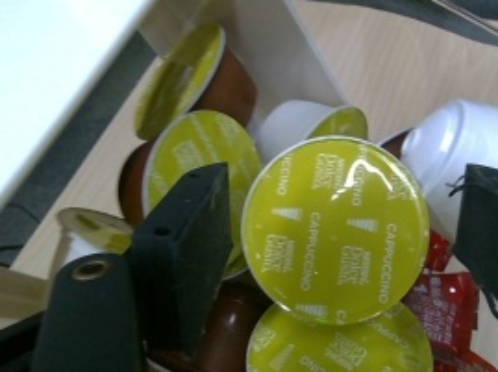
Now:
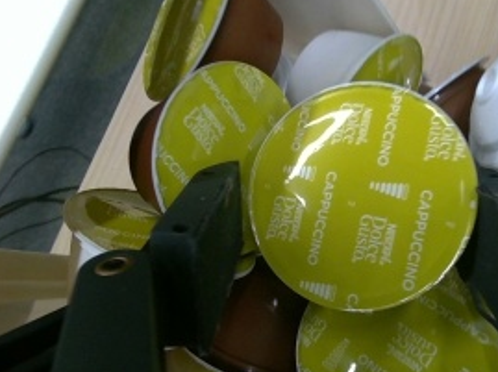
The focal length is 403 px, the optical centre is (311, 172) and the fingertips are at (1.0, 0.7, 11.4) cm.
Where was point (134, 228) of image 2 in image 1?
[118, 240]
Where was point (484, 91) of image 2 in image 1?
[407, 147]
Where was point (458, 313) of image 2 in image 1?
[385, 325]
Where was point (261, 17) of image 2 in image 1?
[241, 83]
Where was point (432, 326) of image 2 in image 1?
[363, 334]
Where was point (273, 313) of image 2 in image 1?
[229, 329]
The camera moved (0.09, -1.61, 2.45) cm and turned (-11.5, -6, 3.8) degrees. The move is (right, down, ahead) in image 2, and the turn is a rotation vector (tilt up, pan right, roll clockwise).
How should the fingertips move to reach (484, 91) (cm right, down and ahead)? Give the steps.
Same point in image 1: (407, 147)
Lens distortion: small
Without the rotation = (407, 147) rotated by (11.5, 6, -3.8) degrees = (453, 53)
Parallax in y = 53 − 91 = -38 px
Pixels from centre = 53 − 172 = -119 px
Depth = (focal length × move down − pixels from centre × move ahead) ÷ parallax = (403 × (-1.61) − (-119) × 2.45) ÷ (-38) = (-648.83 − (-291.55)) ÷ (-38) = -357.28 ÷ (-38) = 9.4 cm
Right of the camera = (x − centre x) × depth ÷ focal length = (484 − 311) × 9.4 ÷ 403 = 4.0 cm
Down from the camera = (y − centre y) × depth ÷ focal length = (91 − 172) × 9.4 ÷ 403 = -1.9 cm
From the fingertips = (right, down, depth) − fingertips = (4.0, -1.9, 9.4) − (1.0, 0.7, 11.4) = (3.0, -2.6, -2.0) cm
Between the fingers? no
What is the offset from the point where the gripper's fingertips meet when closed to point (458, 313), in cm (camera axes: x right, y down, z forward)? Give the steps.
Same point in image 1: (385, 325)
Lens distortion: small
Without the rotation = (385, 325) rotated by (11.5, 6, -3.8) degrees = (432, 234)
Parallax in y = 234 − 313 = -79 px
Pixels from centre = 234 − 172 = 62 px
Depth = (focal length × move down − pixels from centre × move ahead) ÷ parallax = (403 × (-1.61) − 62 × 2.45) ÷ (-79) = (-648.83 − 151.9) ÷ (-79) = -800.73 ÷ (-79) = 10.1 cm
Right of the camera = (x − centre x) × depth ÷ focal length = (458 − 311) × 10.1 ÷ 403 = 3.7 cm
Down from the camera = (y − centre y) × depth ÷ focal length = (313 − 172) × 10.1 ÷ 403 = 3.5 cm
From the fingertips = (right, down, depth) − fingertips = (3.7, 3.5, 10.1) − (1.0, 0.7, 11.4) = (2.7, 2.8, -1.3) cm
Between the fingers? no
